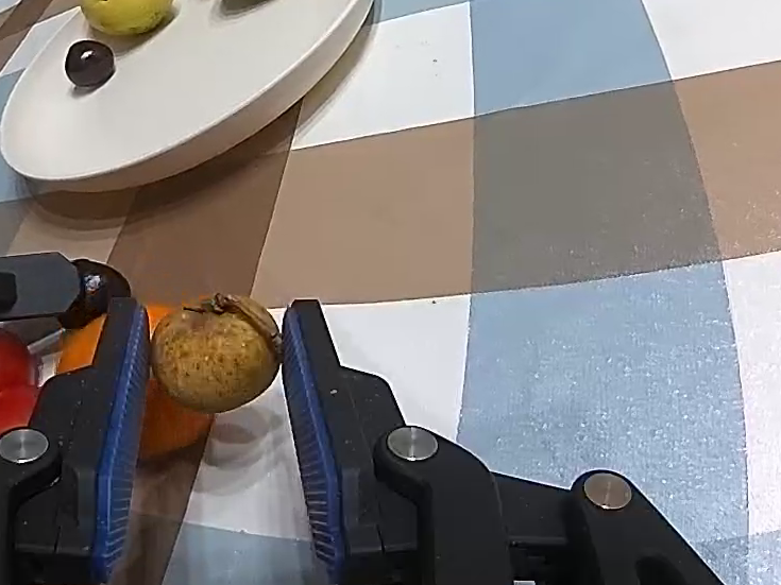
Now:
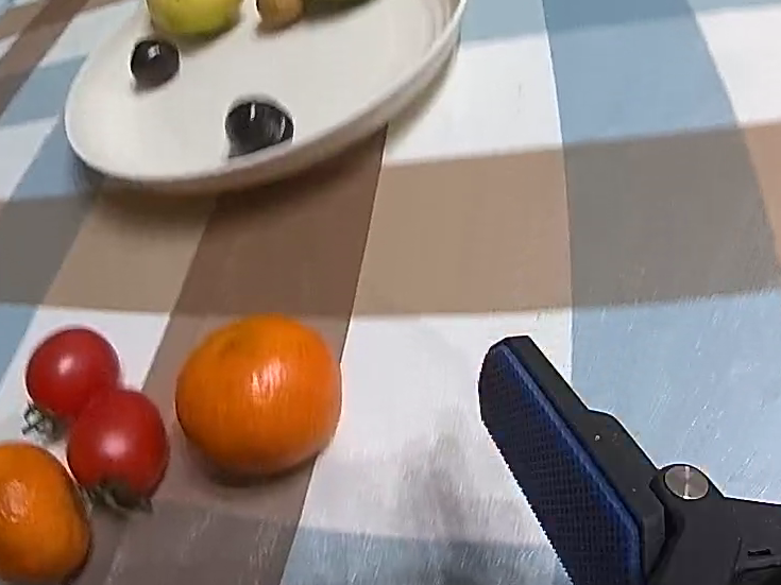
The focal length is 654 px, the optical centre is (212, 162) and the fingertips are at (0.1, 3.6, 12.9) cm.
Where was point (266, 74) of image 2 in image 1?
[188, 67]
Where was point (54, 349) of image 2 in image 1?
out of view
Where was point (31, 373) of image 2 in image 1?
out of view
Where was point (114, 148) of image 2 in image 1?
[41, 151]
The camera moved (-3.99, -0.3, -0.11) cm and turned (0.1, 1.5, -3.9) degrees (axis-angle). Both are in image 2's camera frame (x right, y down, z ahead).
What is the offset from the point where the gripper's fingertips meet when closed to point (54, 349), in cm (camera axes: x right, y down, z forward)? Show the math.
Match in image 1: out of view, so can't triangulate
Depth by eye ≈ 19.7 cm
Right of the camera ≈ -5.0 cm
Down from the camera ≈ 5.9 cm
From the fingertips = (right, down, depth) − fingertips = (-5.0, 5.9, 19.7) − (0.1, 3.6, 12.9) = (-5.1, 2.3, 6.8) cm
If I closed now, would that point be between the fingertips? no
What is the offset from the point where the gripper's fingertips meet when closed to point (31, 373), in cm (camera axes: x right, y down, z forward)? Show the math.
Match in image 1: out of view, so can't triangulate
Depth by eye ≈ 19.6 cm
Right of the camera ≈ -5.8 cm
Down from the camera ≈ 6.8 cm
From the fingertips = (right, down, depth) − fingertips = (-5.8, 6.8, 19.6) − (0.1, 3.6, 12.9) = (-5.9, 3.2, 6.7) cm
If I closed now, would that point be between the fingertips? no
